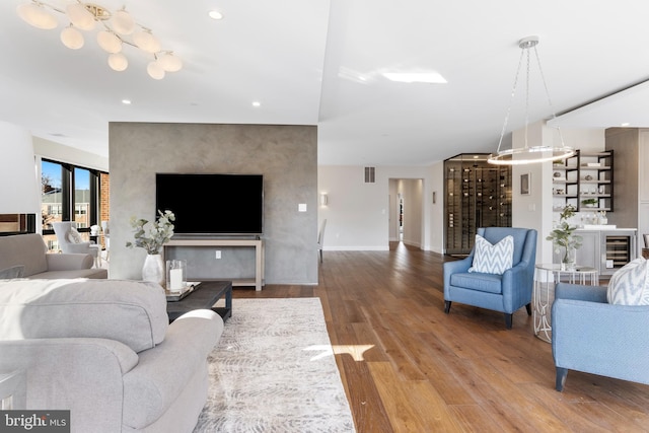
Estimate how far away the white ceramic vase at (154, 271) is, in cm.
275.0
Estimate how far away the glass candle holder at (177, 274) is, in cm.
283.4
